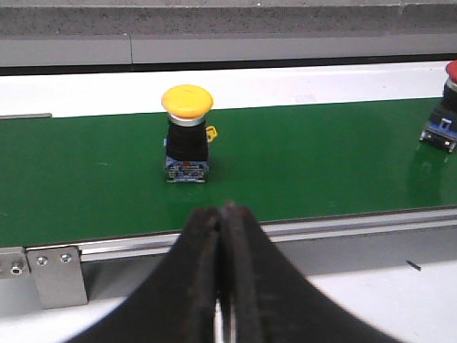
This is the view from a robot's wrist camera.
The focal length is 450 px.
In the real world, how wide is the yellow button?
A: 3.8 cm
B: 1.7 cm
=> A: 3.8 cm
How far away does the green conveyor belt sit from the point where this was shot?
A: 35.3 cm
B: 19.9 cm
=> A: 35.3 cm
